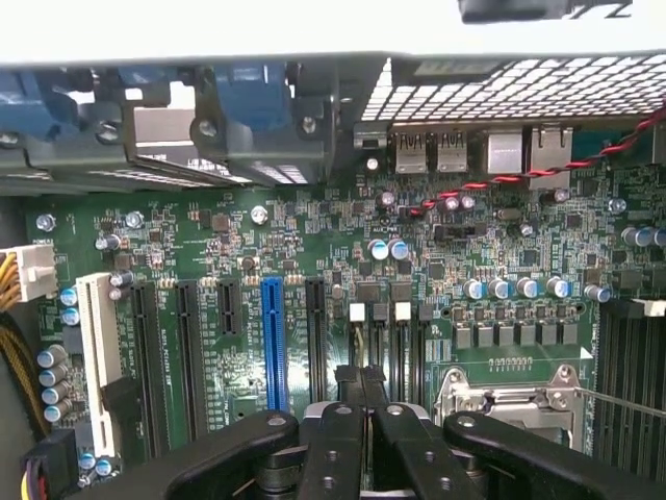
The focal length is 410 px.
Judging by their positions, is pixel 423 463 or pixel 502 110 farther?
pixel 502 110

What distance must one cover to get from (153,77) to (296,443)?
85 millimetres

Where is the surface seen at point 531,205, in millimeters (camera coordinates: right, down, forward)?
(96, -24, 196)

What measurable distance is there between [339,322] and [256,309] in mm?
41

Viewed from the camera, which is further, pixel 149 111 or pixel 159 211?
pixel 159 211

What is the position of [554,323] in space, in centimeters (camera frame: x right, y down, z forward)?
(10.8, 3.3, 19.8)

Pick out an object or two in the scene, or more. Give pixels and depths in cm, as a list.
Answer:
- metal processor socket [510, 394]: 19.9 cm

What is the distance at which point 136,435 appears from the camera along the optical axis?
20.3cm

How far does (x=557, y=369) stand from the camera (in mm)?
205

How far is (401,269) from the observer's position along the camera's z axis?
0.647 feet

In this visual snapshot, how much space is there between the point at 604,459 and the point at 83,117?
0.27m

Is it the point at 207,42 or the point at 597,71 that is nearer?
the point at 207,42

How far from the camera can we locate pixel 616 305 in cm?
19.1

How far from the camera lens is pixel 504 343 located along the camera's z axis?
19.6cm

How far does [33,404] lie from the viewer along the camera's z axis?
196mm

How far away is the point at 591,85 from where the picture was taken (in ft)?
0.38

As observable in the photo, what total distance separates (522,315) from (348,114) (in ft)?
0.43

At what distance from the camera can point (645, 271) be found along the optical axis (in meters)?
0.20
